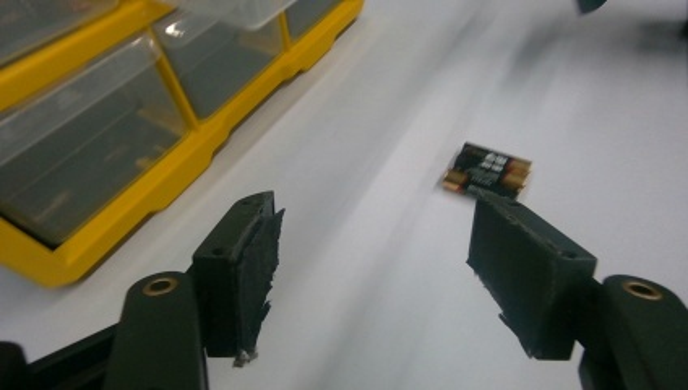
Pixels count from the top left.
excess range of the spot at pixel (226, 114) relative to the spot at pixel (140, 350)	229mm
